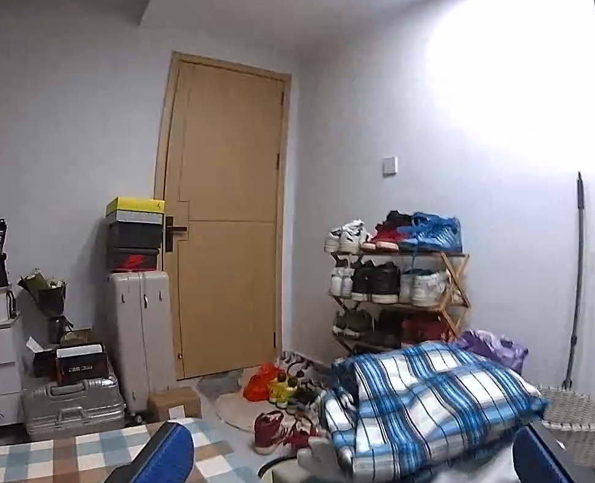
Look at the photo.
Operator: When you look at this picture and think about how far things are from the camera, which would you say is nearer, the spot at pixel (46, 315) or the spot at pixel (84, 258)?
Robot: spot at pixel (46, 315)
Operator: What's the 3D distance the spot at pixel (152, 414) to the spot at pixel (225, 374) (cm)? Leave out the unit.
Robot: 79
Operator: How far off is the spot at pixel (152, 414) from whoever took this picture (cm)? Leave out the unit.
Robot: 138
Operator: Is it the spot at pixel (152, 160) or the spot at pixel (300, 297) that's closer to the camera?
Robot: spot at pixel (152, 160)
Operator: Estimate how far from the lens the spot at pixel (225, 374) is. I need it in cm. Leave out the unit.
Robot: 214
